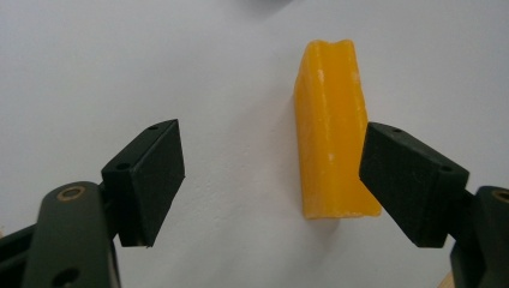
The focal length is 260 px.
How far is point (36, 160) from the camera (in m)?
0.200
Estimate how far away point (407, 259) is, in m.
0.186
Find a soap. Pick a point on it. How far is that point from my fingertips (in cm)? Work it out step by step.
Where the fingertips would meet: at (266, 132), depth ≈ 10.8 cm
Soap: at (331, 115), depth ≈ 14.6 cm
Forward = object depth - fingertip depth = 14.6 - 10.8 = 3.8 cm
Right of the fingertips ≈ 3.9 cm
Down from the fingertips ≈ -1.1 cm
Straight-line distance = sqrt(forward^2 + right^2 + down^2) = sqrt(3.8^2 + 3.9^2 + (-1.1)^2) = 5.6 cm
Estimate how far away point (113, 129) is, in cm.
20.9
